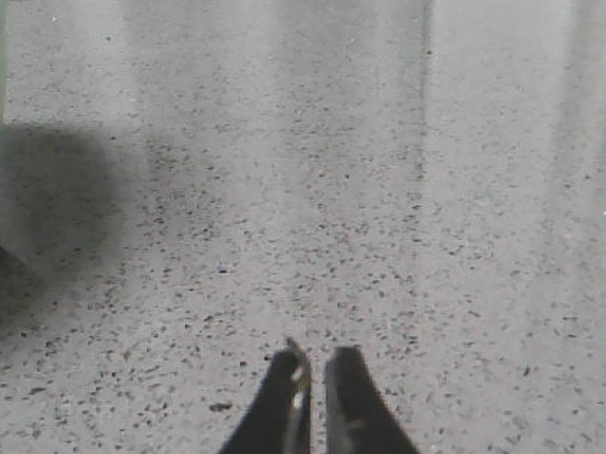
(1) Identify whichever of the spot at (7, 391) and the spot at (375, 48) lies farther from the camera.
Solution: The more distant is the spot at (375, 48).
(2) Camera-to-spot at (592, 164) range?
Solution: The spot at (592, 164) sits about 31.4 cm away.
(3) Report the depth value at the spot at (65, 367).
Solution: Around 21.5 cm.
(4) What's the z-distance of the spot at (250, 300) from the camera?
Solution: The depth is 23.9 cm.
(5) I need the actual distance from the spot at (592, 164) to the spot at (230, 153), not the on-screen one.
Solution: I'd say 16.6 cm.
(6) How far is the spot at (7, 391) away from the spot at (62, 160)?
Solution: approx 15.5 cm
